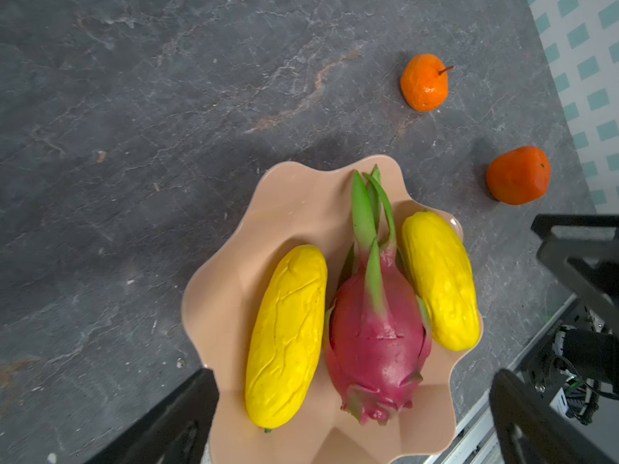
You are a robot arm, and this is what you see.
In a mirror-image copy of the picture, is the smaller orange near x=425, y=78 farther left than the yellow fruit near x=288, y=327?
yes
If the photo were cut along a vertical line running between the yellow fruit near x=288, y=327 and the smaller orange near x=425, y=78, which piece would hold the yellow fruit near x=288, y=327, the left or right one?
left
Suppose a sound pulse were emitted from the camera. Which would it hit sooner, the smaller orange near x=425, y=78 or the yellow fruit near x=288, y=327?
the yellow fruit
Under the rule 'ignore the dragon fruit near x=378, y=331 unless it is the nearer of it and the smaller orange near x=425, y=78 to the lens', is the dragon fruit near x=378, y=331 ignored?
no
